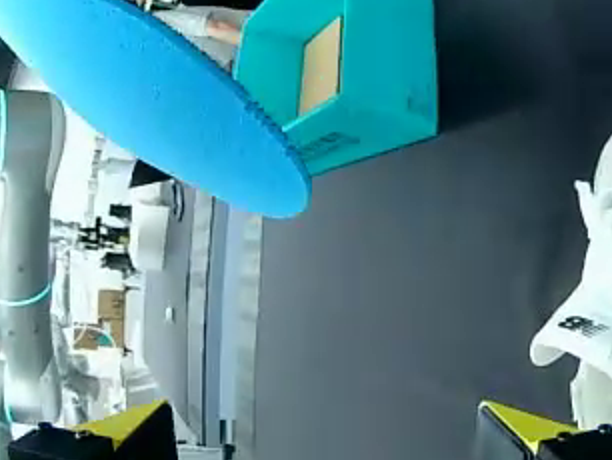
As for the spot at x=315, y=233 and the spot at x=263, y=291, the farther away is the spot at x=263, y=291.
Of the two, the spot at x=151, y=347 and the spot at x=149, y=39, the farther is the spot at x=151, y=347.
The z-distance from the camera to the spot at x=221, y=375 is 118.2 cm.
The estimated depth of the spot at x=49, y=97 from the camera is 38.9 cm.
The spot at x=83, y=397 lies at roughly 147.9 cm from the camera.
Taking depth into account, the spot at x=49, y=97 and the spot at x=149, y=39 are 36.7 cm apart.
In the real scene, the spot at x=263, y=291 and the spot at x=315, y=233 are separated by 22.9 cm, point to point.
